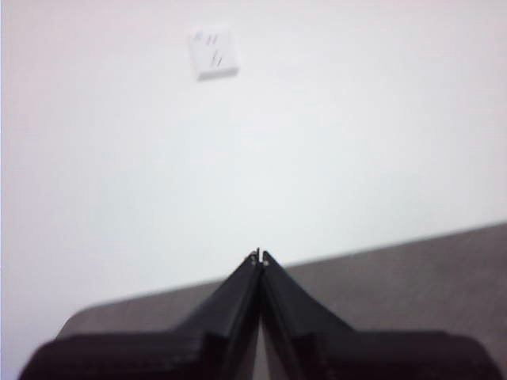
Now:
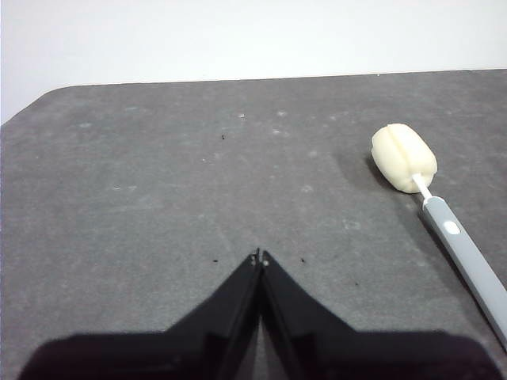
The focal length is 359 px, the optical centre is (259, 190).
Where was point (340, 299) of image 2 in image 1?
out of view
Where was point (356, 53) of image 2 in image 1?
[322, 245]
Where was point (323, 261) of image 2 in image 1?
out of view
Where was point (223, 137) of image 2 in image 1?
hidden
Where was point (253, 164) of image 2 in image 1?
out of view
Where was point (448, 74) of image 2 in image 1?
[402, 250]
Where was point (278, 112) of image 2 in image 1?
hidden
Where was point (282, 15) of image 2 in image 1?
[256, 229]
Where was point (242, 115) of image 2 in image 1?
hidden
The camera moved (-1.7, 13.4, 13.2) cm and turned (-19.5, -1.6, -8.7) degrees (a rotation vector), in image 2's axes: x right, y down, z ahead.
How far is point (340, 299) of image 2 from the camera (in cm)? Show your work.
Same point in image 1: out of view, so can't triangulate
Depth by eye ≈ 25.9 cm
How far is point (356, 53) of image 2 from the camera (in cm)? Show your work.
Same point in image 1: (322, 245)
Lens distortion: small
Without the rotation = (322, 245) rotated by (19.5, 1.6, 8.7) degrees = (333, 132)
Disparity in y = 132 − 53 = 79 px
Pixels from centre = 132 − 190 = -58 px
Depth = (focal length × move down − pixels from centre × move ahead) ÷ disparity = (359 × 13.4 − (-58) × 13.2) ÷ 79 = (4810.6 − (-765.6)) ÷ 79 = 5576.2 ÷ 79 = 70.6 cm
